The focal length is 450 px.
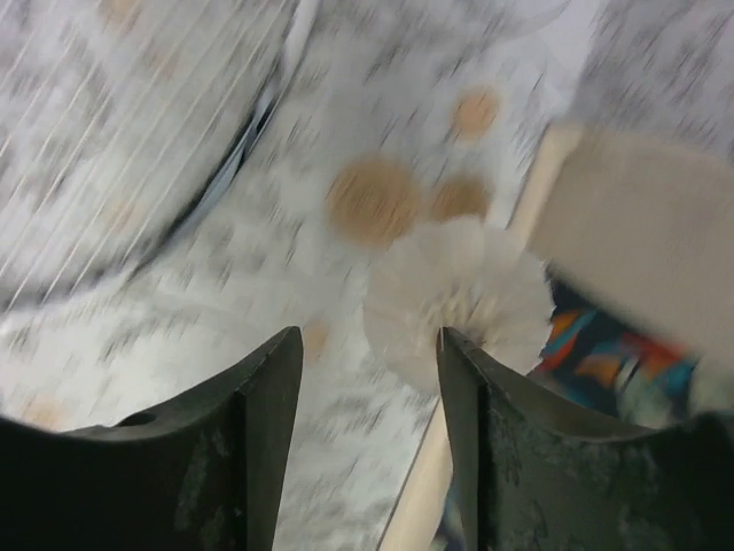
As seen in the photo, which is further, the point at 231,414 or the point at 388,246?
the point at 388,246

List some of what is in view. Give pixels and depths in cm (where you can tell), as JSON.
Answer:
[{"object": "white shuttlecock", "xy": [459, 293]}, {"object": "flowered tablecloth", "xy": [367, 201], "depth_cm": 18.6}]

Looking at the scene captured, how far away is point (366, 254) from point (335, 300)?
0.082 ft

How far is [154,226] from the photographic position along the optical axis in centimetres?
16.5

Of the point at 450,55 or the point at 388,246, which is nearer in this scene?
the point at 450,55

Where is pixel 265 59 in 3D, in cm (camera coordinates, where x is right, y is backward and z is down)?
(-3.6, -15.3, -7.6)

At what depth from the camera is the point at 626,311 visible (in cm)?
15.5

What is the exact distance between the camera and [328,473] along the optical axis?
24.8 cm

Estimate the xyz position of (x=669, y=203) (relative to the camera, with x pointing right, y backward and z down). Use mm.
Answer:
(97, -145, -25)

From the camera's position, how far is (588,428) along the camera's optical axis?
66mm

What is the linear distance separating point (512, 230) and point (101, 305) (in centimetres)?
17.8

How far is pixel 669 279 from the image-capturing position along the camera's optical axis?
142mm

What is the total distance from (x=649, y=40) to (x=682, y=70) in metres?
0.026

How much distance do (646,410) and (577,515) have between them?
11.3 centimetres

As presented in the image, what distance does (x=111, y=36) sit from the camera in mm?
138

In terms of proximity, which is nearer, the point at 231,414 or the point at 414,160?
the point at 231,414

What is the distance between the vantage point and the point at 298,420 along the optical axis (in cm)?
22.5

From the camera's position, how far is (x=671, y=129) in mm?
213
